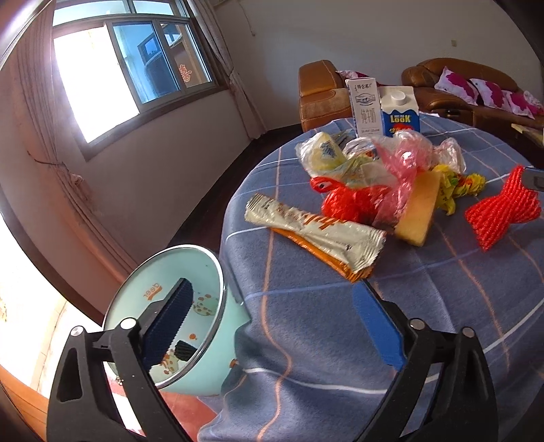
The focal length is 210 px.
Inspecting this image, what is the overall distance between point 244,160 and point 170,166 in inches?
42.22

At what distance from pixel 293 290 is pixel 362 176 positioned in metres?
0.15

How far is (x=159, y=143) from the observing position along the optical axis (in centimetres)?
124.8

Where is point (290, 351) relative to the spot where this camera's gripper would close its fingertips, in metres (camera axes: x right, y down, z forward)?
(0.014, 0.061, 0.006)

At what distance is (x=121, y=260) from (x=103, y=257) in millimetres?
105

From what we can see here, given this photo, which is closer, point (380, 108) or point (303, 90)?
point (380, 108)

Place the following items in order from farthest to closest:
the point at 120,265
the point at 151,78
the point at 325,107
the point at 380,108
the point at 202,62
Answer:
the point at 202,62 > the point at 151,78 > the point at 325,107 > the point at 120,265 > the point at 380,108

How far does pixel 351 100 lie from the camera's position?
328 mm

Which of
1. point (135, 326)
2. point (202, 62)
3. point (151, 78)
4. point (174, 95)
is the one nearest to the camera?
point (135, 326)

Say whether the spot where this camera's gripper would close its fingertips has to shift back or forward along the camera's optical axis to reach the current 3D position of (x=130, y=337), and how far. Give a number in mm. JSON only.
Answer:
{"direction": "back", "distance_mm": 74}

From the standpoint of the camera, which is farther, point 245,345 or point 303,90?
point 303,90

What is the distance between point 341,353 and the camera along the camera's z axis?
115 mm

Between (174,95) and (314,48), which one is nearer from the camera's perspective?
(174,95)

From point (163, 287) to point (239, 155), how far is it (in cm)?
212.0

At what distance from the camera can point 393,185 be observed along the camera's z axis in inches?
6.92

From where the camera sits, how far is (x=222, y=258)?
27.3cm

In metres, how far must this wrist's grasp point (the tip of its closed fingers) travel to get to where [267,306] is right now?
0.04

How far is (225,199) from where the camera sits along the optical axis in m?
1.77

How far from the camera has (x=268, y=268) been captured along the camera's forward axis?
196 millimetres

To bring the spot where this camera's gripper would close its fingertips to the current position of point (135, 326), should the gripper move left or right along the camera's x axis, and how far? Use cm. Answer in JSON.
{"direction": "left", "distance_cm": 5.3}

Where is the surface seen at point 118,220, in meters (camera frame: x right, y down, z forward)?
(-0.862, -0.017, 0.948)

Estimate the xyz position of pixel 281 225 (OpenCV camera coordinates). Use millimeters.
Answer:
(8, 2, 206)

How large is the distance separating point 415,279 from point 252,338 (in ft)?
0.49

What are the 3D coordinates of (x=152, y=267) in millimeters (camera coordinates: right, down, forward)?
(-199, 73, 304)

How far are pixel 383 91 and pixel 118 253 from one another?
1.15 m

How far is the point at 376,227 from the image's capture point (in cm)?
17.9

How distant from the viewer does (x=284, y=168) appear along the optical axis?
36.1 cm
